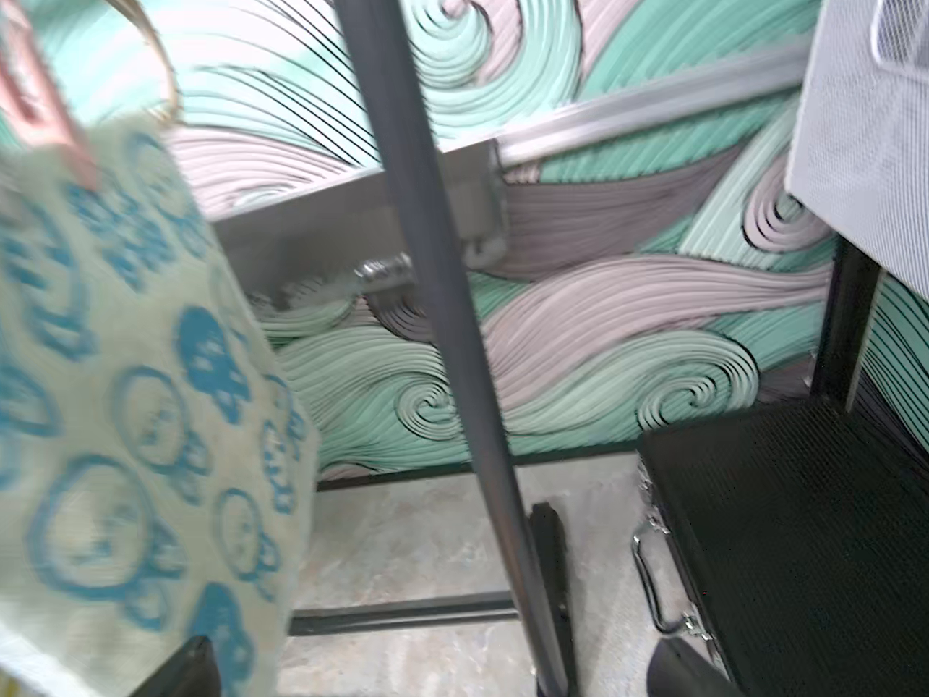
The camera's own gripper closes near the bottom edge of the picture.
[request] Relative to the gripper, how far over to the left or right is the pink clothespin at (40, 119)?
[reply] Left 16.5 centimetres.
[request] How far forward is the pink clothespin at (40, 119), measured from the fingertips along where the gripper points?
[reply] 16.6 centimetres.
